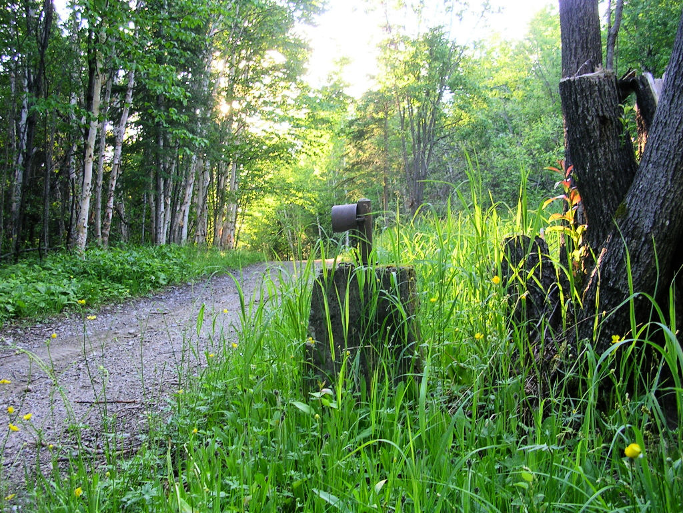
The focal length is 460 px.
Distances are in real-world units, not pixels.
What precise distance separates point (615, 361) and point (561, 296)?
1.17ft

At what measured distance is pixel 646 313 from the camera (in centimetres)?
211

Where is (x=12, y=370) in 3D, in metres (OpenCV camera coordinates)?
(-2.72, 0.94, 3.85)

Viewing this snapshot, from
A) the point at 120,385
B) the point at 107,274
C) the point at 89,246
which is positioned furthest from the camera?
the point at 89,246

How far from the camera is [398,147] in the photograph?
18.3 meters

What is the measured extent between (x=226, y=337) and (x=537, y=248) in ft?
10.2

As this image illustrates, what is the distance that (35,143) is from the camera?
13.5 metres

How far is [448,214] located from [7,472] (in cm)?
250

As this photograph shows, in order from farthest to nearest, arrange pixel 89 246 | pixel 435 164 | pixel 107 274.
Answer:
pixel 435 164, pixel 89 246, pixel 107 274

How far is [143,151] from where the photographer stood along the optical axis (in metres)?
13.4

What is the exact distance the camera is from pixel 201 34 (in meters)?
13.4

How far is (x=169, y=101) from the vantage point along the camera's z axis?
1276cm

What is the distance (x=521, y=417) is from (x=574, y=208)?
1.19m

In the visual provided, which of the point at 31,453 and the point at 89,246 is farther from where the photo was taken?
the point at 89,246

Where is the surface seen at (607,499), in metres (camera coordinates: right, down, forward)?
(0.84, 0.76, 1.46)

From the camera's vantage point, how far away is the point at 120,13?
8.08m

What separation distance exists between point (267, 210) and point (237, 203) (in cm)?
506

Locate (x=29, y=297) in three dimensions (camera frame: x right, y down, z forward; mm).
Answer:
(-3973, 522, 5910)

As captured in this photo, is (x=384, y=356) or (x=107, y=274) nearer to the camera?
(x=384, y=356)

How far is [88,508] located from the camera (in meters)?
1.64

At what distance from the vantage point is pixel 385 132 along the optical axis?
18000 mm

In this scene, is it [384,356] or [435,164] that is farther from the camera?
[435,164]

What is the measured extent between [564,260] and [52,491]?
108 inches
